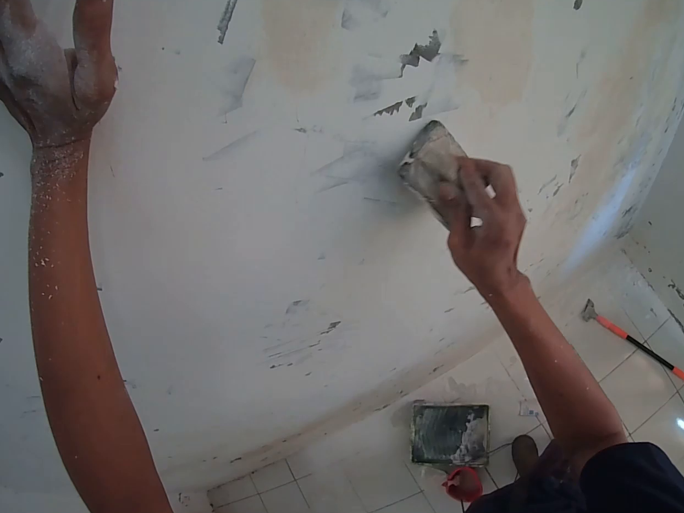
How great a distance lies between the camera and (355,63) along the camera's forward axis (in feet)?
0.77

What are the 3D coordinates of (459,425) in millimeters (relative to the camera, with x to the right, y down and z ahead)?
(466, 718, 1235)

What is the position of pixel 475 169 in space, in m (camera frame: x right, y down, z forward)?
(0.125, -0.085, 0.298)

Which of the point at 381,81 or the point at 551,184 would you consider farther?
the point at 551,184

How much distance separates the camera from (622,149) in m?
0.51

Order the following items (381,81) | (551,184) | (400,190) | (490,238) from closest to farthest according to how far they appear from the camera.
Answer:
1. (381,81)
2. (490,238)
3. (400,190)
4. (551,184)

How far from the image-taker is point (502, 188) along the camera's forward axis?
29.0 centimetres

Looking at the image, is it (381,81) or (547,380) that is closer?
(381,81)

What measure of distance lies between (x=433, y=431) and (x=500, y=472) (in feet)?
1.14

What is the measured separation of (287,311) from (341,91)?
0.998ft

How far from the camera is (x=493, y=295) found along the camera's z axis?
0.32m

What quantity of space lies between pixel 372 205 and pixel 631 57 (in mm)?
464

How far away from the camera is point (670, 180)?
0.67 m

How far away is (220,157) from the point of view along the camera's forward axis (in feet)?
0.83

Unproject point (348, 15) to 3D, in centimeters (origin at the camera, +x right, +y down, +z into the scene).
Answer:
(-0.4, -17.3, 20.1)

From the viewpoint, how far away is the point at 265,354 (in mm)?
540

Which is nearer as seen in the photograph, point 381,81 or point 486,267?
point 381,81

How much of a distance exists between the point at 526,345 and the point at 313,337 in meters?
0.36

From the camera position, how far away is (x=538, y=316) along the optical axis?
12.22 inches

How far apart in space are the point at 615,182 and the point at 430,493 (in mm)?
1315

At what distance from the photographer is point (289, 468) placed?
1.51m

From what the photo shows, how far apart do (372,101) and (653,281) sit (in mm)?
1566

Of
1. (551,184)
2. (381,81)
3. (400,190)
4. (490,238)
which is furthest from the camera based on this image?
(551,184)
